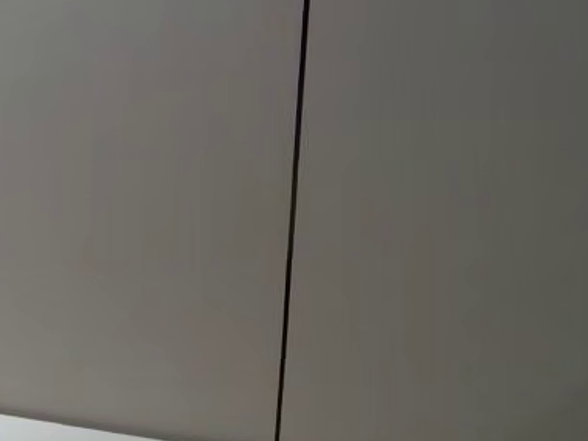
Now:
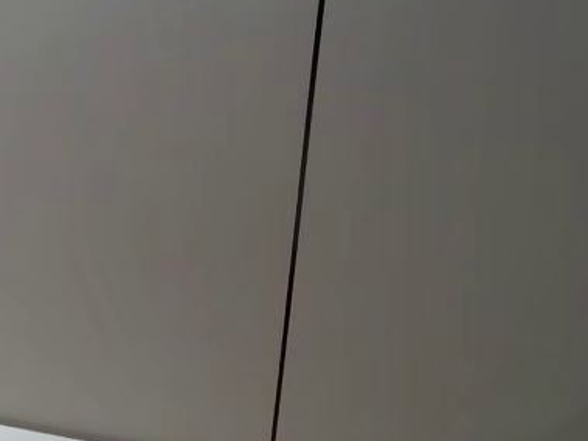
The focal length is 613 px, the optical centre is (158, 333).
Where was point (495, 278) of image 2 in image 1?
[490, 257]
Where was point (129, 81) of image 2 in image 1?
[120, 71]
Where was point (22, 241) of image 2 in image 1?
[21, 234]
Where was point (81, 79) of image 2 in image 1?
[73, 71]
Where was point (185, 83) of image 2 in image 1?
[175, 71]
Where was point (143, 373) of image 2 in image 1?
[144, 361]
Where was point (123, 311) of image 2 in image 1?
[122, 300]
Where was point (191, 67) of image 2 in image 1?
[181, 55]
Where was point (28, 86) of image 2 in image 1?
[22, 79]
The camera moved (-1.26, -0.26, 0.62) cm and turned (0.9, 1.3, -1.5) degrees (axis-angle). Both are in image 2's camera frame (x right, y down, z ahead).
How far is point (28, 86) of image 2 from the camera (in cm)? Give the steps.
Match in image 1: (22, 79)
Lens distortion: small
Without the rotation = (22, 79) rotated by (-0.9, -1.3, 1.5) degrees = (15, 85)
Disparity in x = 15 − 28 = -13 px
Pixels from centre = 15 − 158 = -143 px
Depth = (focal length × move right − pixels from centre × move ahead) / disparity = (613 × (-1.26) − (-143) × 0.62) / (-13) = (-772.38 − (-88.66)) / (-13) = -683.72 / (-13) = 52.6 cm
